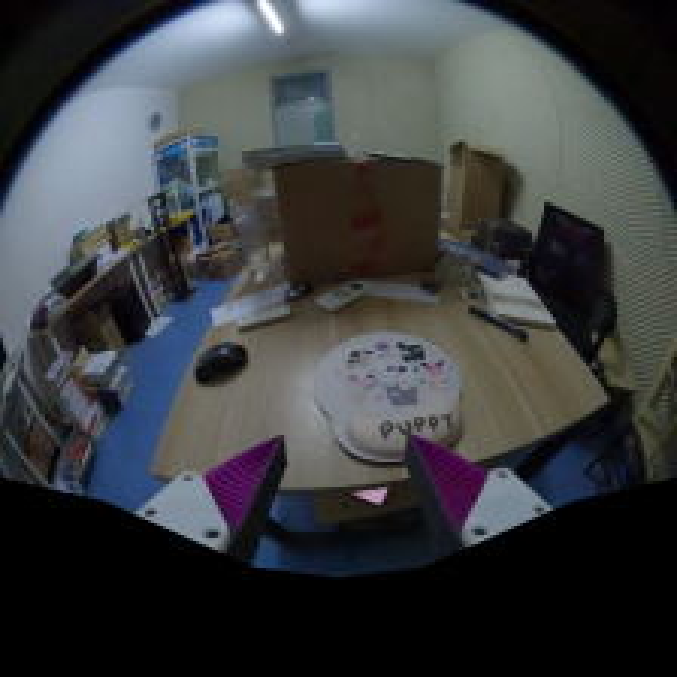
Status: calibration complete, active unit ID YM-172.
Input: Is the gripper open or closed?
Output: The gripper is open, with a wide gap between its two jaws.
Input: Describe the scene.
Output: A gripper faces a wooden desk in a cluttered room with a blue floor. On the desk are a printed mouse pad, a black computer mouse, a pen, papers and a large cardboard box. Shelves and a side desk full of items stand along the left, and a black chair is on the right.
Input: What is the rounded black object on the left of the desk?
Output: It is a black computer mouse.
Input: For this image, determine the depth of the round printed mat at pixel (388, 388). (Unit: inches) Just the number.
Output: 15
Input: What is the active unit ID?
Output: YM-172
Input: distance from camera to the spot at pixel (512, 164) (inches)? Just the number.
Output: 60
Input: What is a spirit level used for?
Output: A spirit level is used to check whether a surface is perfectly horizontal or vertical.
